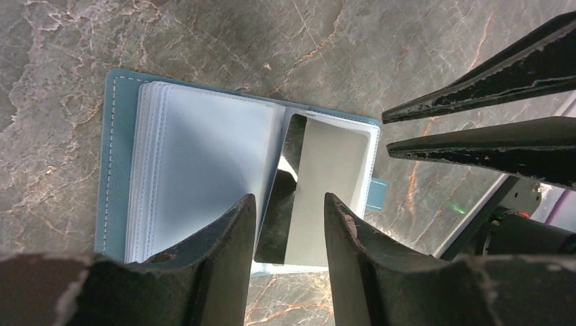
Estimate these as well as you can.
1. Tell me if the point at <96, 301> is beyond 7 cm from the camera. Return a boolean.
false
2. how far is the point at <96, 301> from the point at <199, 134> in real life
approximately 10.6 cm
3. What is the direct line distance between the point at <241, 81> and the point at <138, 132>?
approximately 5.5 cm
4. Say how far the point at <320, 176> is from the point at <316, 164>.
approximately 0.9 cm
5. the point at <199, 134> further than 5 cm from cam
Return a boolean.
true
